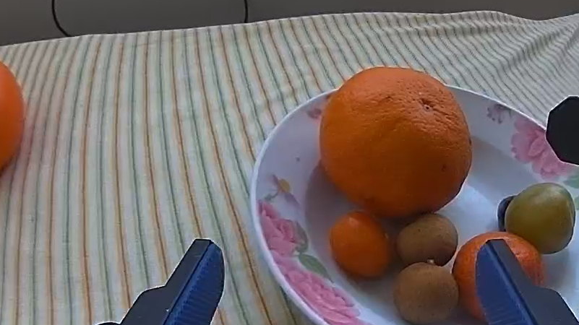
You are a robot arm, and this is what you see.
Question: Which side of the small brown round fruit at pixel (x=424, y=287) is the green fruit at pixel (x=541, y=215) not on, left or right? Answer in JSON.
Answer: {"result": "left"}

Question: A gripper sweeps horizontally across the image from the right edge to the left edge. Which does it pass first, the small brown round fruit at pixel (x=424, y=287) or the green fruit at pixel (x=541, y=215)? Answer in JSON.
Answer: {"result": "the green fruit"}

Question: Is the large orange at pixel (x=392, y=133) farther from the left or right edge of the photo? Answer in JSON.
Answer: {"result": "left"}

